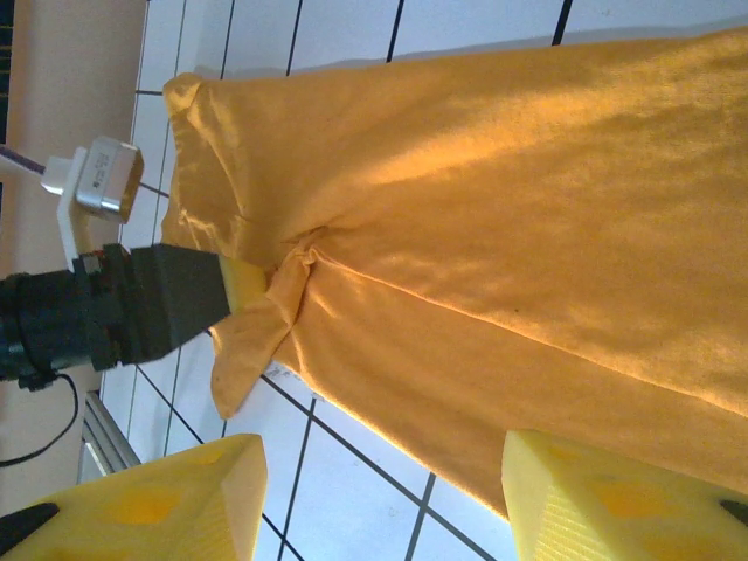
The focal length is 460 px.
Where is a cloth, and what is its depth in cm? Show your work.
Pixel: (491, 199)
Edge pixels: (449, 58), (488, 503)
Apparent size = √((488 − 449)² + (503 − 58)²) = 447 px
Physical size ≈ 21.5 cm
Distance = focal length × physical size ÷ apparent size = 460 × 21.5 ÷ 447 = 22.1 cm
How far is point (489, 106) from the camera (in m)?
0.215
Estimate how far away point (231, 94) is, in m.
0.363
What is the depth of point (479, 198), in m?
0.219
